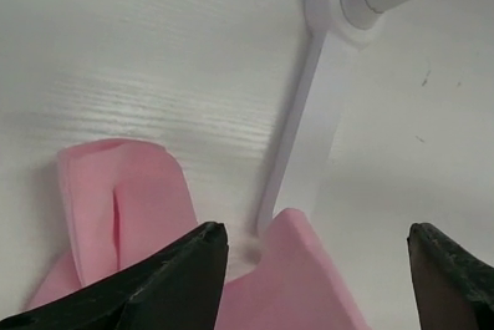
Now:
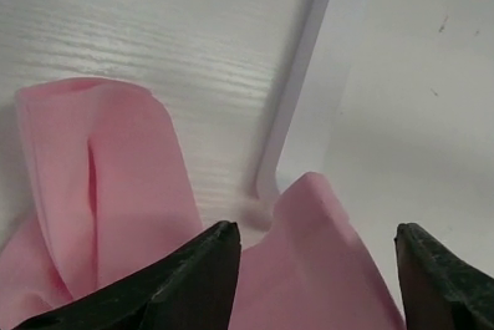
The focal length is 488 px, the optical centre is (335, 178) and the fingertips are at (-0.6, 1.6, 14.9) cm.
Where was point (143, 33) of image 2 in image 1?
[160, 100]
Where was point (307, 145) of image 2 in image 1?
[300, 188]
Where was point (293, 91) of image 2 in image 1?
[287, 143]
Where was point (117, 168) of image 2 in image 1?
[137, 211]
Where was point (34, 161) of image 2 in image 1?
[70, 206]
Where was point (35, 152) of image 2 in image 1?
[71, 199]
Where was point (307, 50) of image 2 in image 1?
[300, 107]
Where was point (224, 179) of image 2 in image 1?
[229, 221]
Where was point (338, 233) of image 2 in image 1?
[315, 260]
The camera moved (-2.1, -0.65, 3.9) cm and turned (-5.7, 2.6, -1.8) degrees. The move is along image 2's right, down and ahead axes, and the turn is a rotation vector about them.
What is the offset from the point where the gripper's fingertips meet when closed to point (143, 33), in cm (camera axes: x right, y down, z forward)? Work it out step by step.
Same point in image 1: (160, 100)
Lens distortion: small
With the camera's turn undone = (160, 100) rotated by (5.7, -2.6, 1.8) degrees = (134, 41)
Shift in x = 134 − 143 = -9 px, too small to triangulate
Depth by eye ≈ 23.9 cm
Right of the camera = (x − centre x) × depth ÷ focal length = (143 − 335) × 23.9 ÷ 488 = -9.4 cm
Down from the camera = (y − centre y) × depth ÷ focal length = (33 − 178) × 23.9 ÷ 488 = -7.1 cm
From the fingertips = (right, down, depth) − fingertips = (-9.4, -7.1, 23.9) − (-0.6, 1.6, 14.9) = (-8.8, -8.7, 9.0) cm
Between the fingers? no
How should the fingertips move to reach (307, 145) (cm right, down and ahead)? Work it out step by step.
Same point in image 1: (300, 188)
Lens distortion: small
With the camera's turn undone = (300, 188) rotated by (5.7, -2.6, 1.8) degrees = (278, 138)
Shift in x = 278 − 307 = -29 px
Pixels from centre = 278 − 335 = -57 px
Depth = (focal length × move right − pixels from centre × move ahead) ÷ shift = (488 × (-2.1) − (-57) × 3.9) ÷ (-29) = (-1024.8 − (-222.3)) ÷ (-29) = -802.5 ÷ (-29) = 27.7 cm
Right of the camera = (x − centre x) × depth ÷ focal length = (307 − 335) × 27.7 ÷ 488 = -1.6 cm
Down from the camera = (y − centre y) × depth ÷ focal length = (145 − 178) × 27.7 ÷ 488 = -1.9 cm
From the fingertips = (right, down, depth) − fingertips = (-1.6, -1.9, 27.7) − (-0.6, 1.6, 14.9) = (-1.0, -3.5, 12.8) cm
Between the fingers? no
